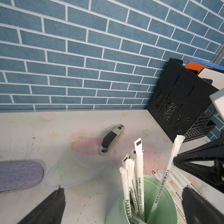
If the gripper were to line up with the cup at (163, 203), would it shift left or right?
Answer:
right
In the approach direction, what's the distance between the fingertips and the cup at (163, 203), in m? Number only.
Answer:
0.081
